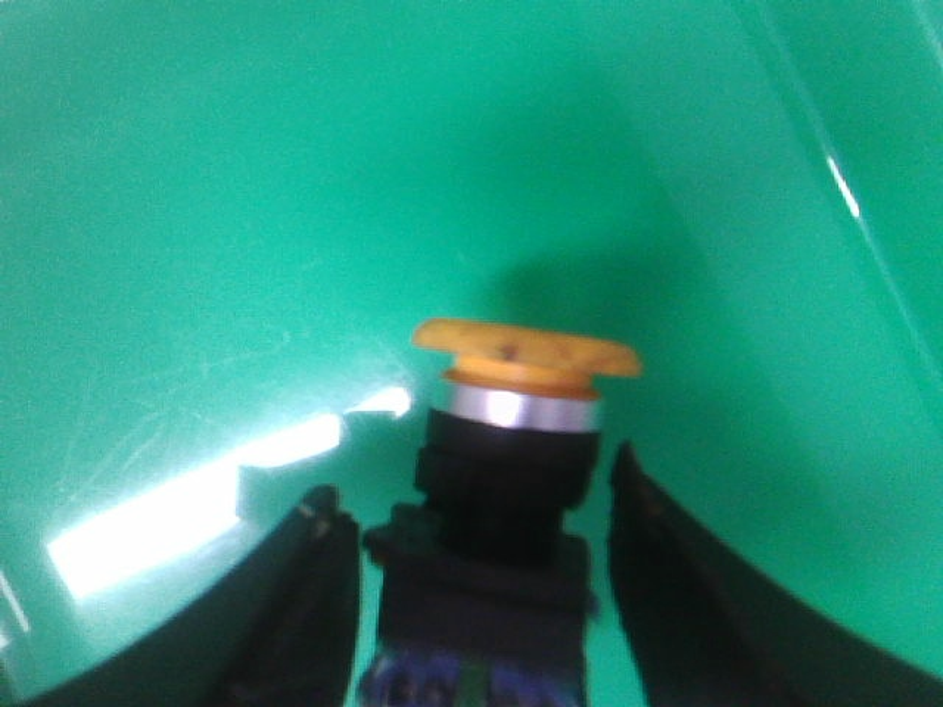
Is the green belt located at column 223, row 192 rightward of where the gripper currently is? no
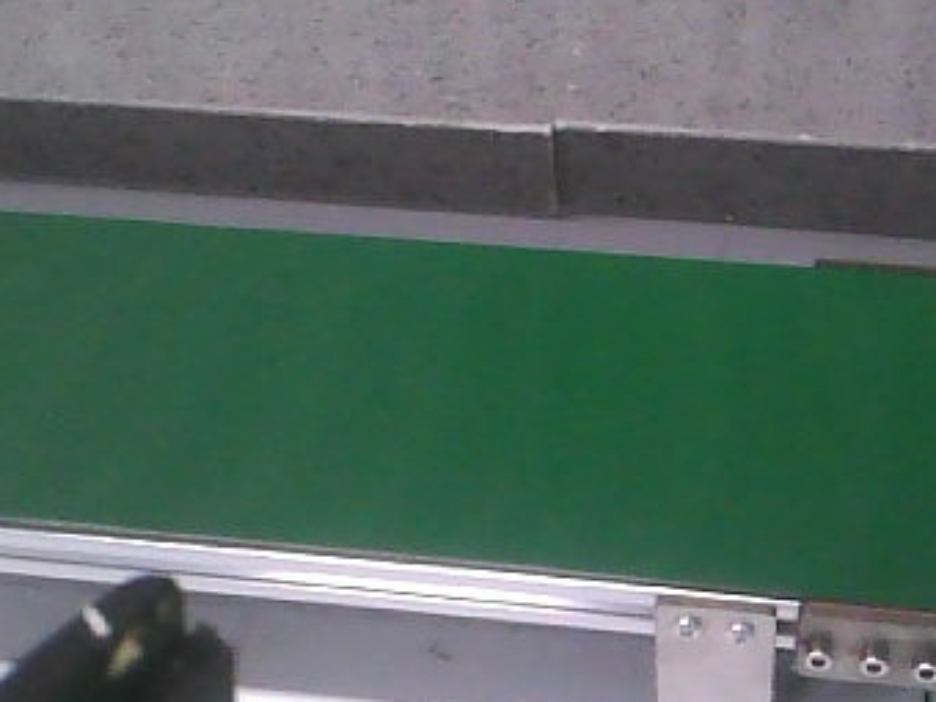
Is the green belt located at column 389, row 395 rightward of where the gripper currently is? no
